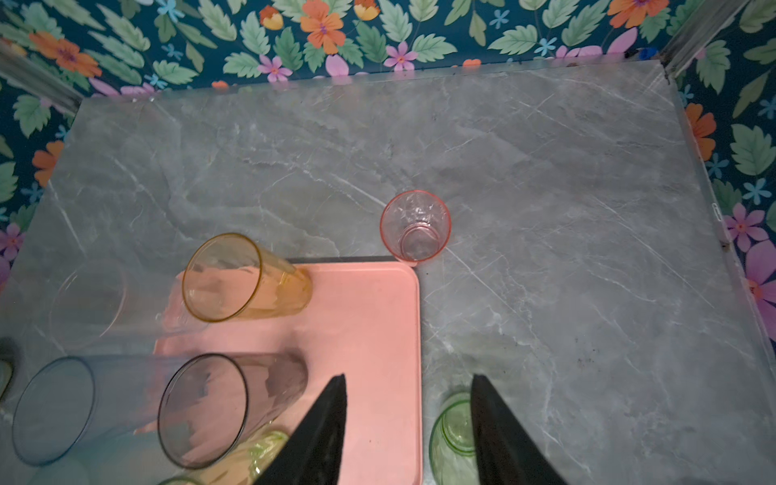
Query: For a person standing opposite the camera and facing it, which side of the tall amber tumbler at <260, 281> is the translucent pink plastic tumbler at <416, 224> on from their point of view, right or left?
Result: Left
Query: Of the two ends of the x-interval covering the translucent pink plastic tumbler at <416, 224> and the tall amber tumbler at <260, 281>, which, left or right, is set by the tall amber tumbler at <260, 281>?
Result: Left
